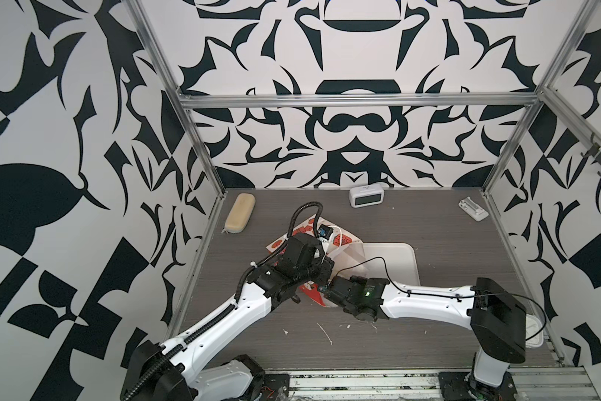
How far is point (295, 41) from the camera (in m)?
0.826
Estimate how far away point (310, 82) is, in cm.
92.2
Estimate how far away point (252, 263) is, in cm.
59.6
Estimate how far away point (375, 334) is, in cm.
84.9
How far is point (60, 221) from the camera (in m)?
0.554
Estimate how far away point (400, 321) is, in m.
0.881
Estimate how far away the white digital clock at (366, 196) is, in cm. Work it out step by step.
Physical size ≈ 15.2 cm
Opposite edges: (348, 198), (385, 193)
Size in pixels = √((385 - 348)² + (198 - 193)²) = 37 px
Focal length ≈ 280 px
Depth = focal length × physical size / size in pixels = 280 × 15.2 / 37 = 115.0 cm
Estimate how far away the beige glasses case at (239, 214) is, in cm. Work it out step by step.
Physical size ≈ 18.6 cm
Opposite edges: (230, 234), (248, 193)
Size in pixels = √((248 - 230)² + (234 - 193)²) = 45 px
Depth = focal length × physical size / size in pixels = 280 × 18.6 / 45 = 115.7 cm
